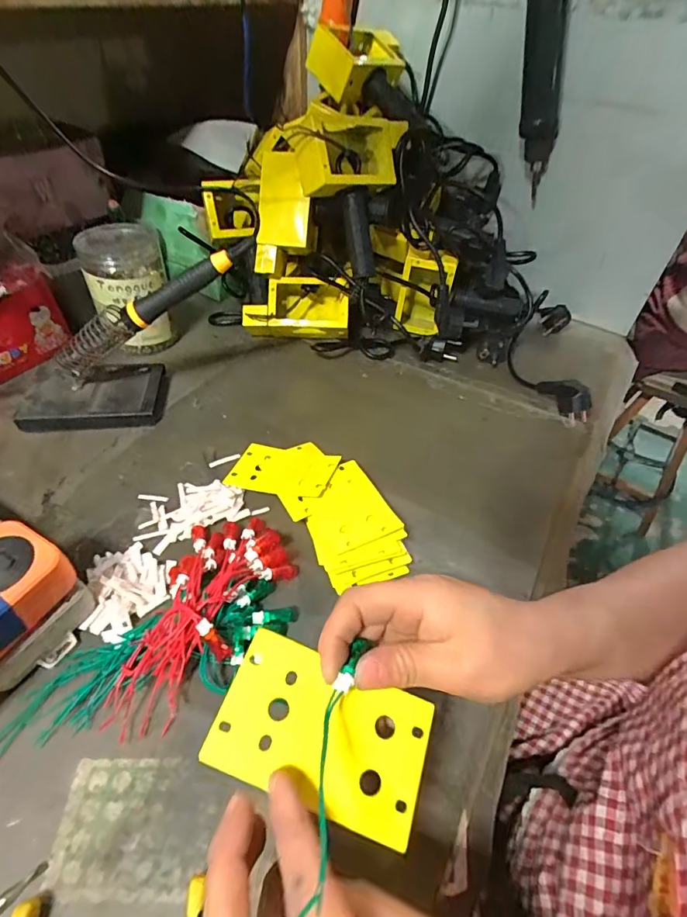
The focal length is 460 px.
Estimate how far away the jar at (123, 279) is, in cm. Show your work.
Edges: (112, 223), (139, 353)
Physical size ≈ 15.6 cm
Apparent size = √((139 - 112)² + (353 - 223)²) = 133 px
Depth = focal length · physical size / apparent size = 460 · 15.6 / 133 = 54.0 cm
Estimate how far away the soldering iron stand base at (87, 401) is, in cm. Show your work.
Edges: (19, 404), (167, 397)
Physical size ≈ 15.7 cm
Apparent size = √((167 - 19)² + (404 - 397)²) = 148 px
Depth = focal length · physical size / apparent size = 460 · 15.7 / 148 = 48.8 cm
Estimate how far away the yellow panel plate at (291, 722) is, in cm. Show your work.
Edges: (226, 692), (421, 781)
Physical size ≈ 9.9 cm
Apparent size = √((421 - 226)² + (781 - 692)²) = 214 px
Depth = focal length · physical size / apparent size = 460 · 9.9 / 214 = 21.3 cm
